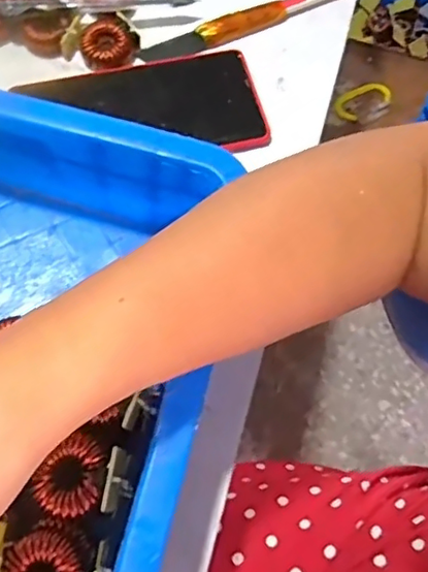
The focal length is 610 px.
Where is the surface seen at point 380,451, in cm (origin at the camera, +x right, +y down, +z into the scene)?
(25.9, 25.5, 103.3)

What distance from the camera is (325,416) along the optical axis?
1056 millimetres

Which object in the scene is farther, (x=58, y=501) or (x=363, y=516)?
(x=363, y=516)

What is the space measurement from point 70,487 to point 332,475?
285 millimetres

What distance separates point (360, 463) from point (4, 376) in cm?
93.4

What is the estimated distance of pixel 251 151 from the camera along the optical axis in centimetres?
40.8

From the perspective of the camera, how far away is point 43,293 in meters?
0.358

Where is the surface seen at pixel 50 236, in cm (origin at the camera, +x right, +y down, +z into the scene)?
(-10.0, -3.0, 36.8)

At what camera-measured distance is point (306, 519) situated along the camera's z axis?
463 millimetres

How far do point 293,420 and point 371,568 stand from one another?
66.4 cm

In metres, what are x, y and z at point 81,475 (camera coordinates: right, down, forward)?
(-0.059, 0.083, 0.282)

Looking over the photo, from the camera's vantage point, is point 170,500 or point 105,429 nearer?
point 170,500

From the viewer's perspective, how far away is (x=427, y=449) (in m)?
1.050

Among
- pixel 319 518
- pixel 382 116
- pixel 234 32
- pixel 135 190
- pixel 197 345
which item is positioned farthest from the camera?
pixel 382 116

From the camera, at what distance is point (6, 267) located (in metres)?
0.359

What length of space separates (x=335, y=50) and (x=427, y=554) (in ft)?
1.100

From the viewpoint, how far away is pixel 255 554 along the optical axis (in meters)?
0.449

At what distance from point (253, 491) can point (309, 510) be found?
0.153 ft

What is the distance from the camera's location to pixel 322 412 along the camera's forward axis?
1.061 meters

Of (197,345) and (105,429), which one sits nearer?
(197,345)

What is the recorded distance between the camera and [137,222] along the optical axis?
14.48 inches

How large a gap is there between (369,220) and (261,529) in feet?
0.954

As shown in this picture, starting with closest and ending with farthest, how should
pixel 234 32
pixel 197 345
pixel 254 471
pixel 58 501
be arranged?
pixel 197 345, pixel 58 501, pixel 234 32, pixel 254 471
